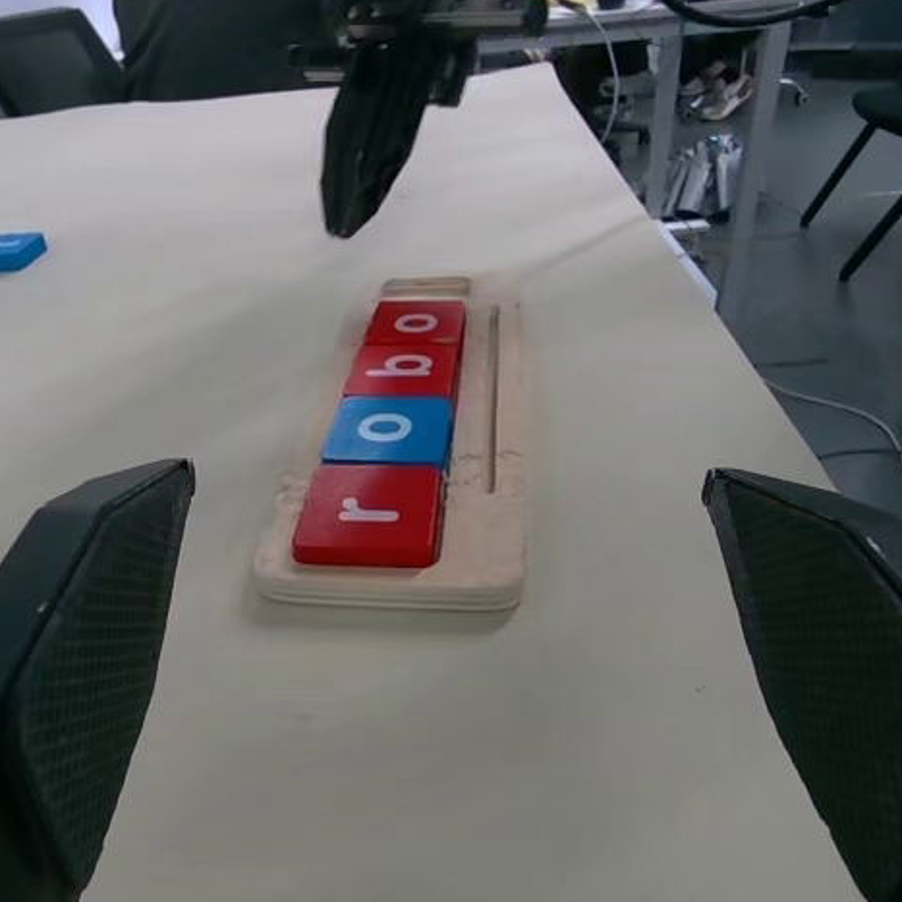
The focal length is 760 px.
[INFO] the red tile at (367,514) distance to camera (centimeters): 17
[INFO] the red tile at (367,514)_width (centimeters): 3
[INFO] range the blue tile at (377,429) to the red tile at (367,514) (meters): 0.04
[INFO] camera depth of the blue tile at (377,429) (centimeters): 20
